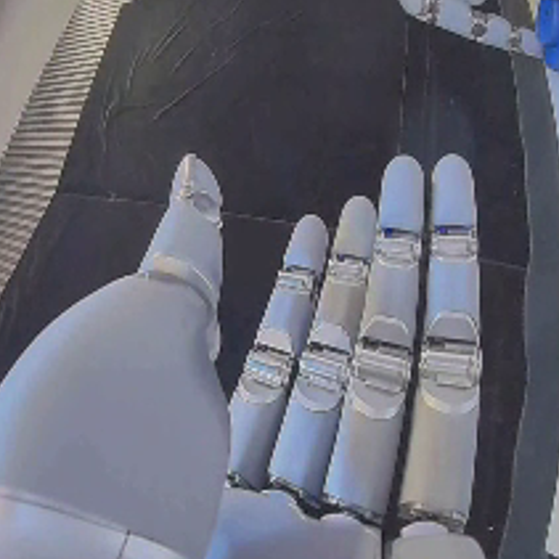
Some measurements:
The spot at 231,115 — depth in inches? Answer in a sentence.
The spot at 231,115 is at a depth of 35.4 inches.
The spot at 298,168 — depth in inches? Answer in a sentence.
The spot at 298,168 is at a depth of 31.9 inches.
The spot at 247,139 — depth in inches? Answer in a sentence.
The spot at 247,139 is at a depth of 34.0 inches.
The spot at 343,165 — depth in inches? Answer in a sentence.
The spot at 343,165 is at a depth of 30.9 inches.
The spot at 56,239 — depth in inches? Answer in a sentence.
The spot at 56,239 is at a depth of 36.3 inches.
